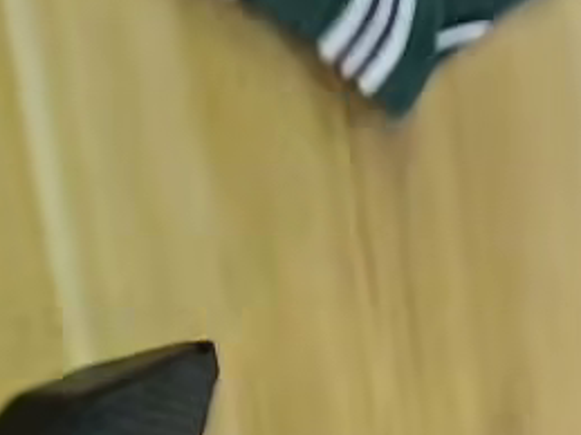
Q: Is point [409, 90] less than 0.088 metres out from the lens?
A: no
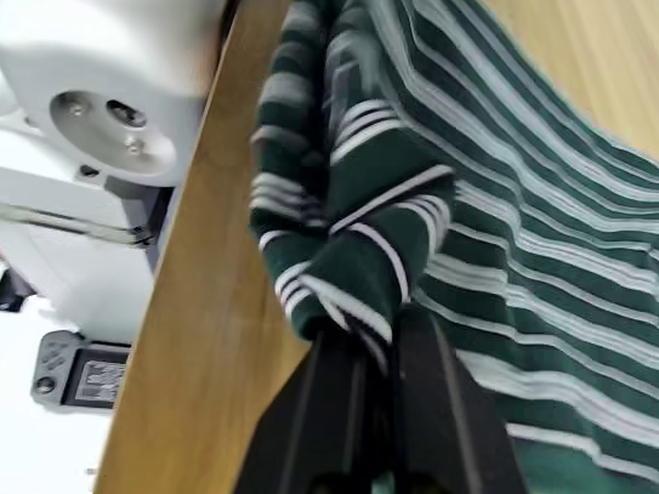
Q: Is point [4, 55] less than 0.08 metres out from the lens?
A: no
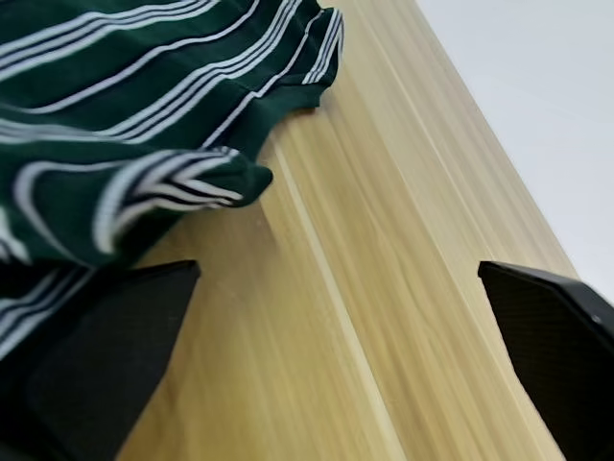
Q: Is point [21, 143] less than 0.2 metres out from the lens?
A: yes
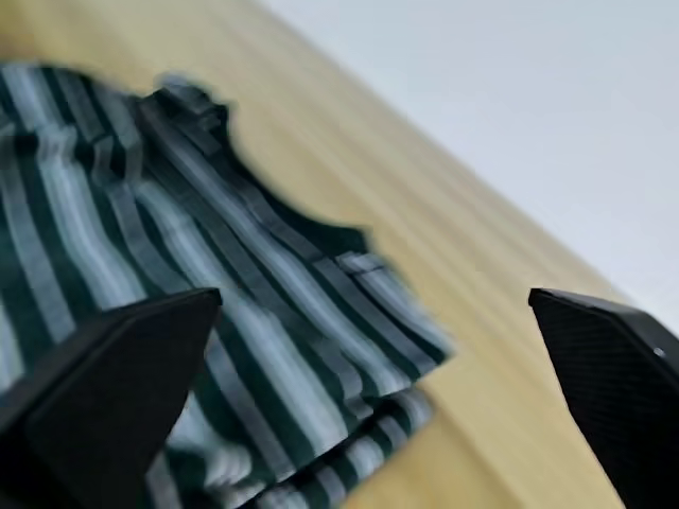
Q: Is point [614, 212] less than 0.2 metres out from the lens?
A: no
